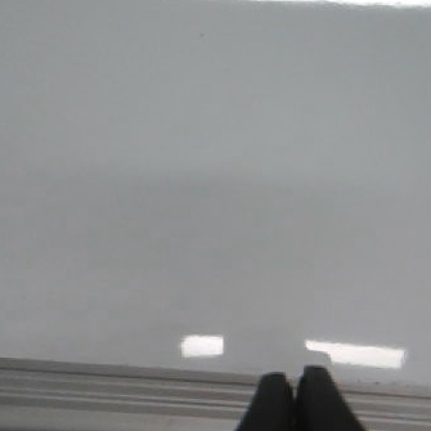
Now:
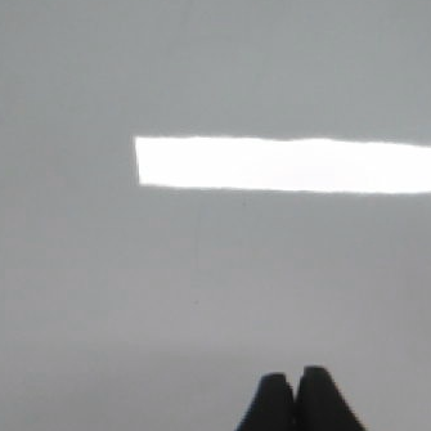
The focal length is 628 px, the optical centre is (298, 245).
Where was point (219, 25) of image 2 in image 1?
out of view
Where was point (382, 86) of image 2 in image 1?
out of view
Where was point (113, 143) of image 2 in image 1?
out of view
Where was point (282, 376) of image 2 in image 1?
on the gripper
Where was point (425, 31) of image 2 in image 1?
out of view
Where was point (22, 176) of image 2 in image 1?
out of view
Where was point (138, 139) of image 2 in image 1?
out of view
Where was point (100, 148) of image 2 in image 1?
out of view
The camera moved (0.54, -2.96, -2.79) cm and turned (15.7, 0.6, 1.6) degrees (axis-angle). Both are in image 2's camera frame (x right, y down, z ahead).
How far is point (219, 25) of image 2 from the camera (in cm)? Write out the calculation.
In image 1: out of view, so can't triangulate
Estimated depth ≈ 31.1 cm
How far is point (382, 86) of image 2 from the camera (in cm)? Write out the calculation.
In image 1: out of view, so can't triangulate
Estimated depth ≈ 31.2 cm
